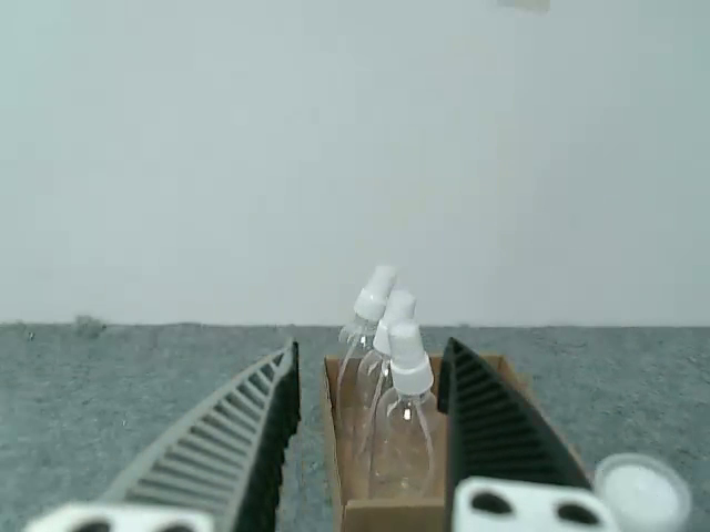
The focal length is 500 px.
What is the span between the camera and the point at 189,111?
19.02 inches

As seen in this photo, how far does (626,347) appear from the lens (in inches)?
22.23

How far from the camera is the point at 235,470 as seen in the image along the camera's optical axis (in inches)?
3.29

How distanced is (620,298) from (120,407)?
0.55m

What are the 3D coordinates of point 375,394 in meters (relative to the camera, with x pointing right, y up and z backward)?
(0.015, -0.088, -0.350)

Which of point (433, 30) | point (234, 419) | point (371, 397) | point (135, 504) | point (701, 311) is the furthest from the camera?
point (701, 311)

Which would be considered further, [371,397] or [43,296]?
[43,296]

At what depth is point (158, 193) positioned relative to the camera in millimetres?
515

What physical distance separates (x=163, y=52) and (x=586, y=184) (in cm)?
44.2

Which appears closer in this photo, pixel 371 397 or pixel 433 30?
pixel 371 397

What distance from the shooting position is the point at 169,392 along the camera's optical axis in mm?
457

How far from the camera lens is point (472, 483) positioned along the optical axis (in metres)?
0.08

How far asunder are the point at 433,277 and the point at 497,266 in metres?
0.07

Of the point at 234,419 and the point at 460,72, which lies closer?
the point at 234,419

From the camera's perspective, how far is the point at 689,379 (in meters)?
0.52

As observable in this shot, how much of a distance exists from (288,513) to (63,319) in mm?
373

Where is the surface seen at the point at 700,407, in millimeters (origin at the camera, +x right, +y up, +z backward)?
(330, -132, -475)

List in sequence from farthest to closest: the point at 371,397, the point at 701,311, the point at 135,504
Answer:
the point at 701,311 > the point at 371,397 > the point at 135,504

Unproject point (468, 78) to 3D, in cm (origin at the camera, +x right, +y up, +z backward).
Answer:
(11.1, 18.4, -48.3)

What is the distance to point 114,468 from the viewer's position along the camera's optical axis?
373 millimetres

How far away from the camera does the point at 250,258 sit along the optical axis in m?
0.55

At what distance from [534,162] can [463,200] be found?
0.08m

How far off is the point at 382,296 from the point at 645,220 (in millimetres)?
367
